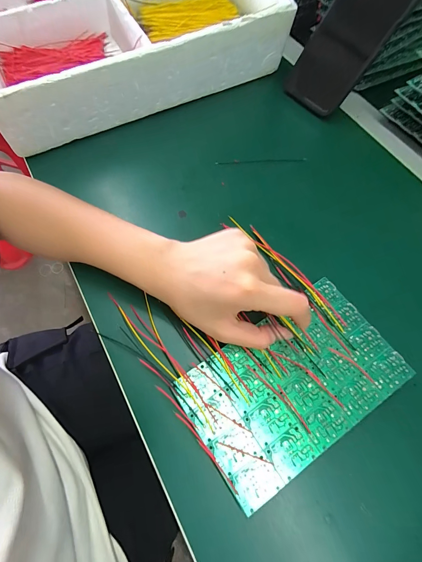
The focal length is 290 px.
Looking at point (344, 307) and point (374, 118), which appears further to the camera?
point (374, 118)

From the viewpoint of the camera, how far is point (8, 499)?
201 mm

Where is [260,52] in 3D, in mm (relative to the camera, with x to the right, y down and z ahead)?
(59, -291, 362)

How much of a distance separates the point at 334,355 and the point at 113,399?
0.260 metres

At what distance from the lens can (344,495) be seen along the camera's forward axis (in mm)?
278

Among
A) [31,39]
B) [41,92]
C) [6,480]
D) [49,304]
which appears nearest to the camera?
[6,480]

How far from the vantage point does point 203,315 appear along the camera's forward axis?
0.224 metres

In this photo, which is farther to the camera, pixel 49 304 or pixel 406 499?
pixel 49 304

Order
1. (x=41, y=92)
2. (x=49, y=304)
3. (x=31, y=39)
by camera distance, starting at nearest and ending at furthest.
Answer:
(x=41, y=92) < (x=31, y=39) < (x=49, y=304)

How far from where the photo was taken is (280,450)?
0.232 m

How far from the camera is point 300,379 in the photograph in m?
0.253

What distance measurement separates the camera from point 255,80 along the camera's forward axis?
404 mm

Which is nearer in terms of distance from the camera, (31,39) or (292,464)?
(292,464)

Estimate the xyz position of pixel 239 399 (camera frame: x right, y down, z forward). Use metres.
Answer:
(0.020, 0.094, 0.241)

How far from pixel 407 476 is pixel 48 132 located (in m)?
0.492

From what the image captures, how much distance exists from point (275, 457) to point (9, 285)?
117.9 centimetres

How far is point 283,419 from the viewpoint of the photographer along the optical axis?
24.0 cm

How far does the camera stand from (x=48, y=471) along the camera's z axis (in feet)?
0.929

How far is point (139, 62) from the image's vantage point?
0.294 metres

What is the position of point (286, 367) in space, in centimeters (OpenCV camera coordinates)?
(5.9, 7.1, 25.5)

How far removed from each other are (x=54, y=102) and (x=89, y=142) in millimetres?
68

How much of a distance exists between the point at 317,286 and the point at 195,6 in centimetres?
41.1

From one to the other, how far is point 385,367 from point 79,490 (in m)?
0.322
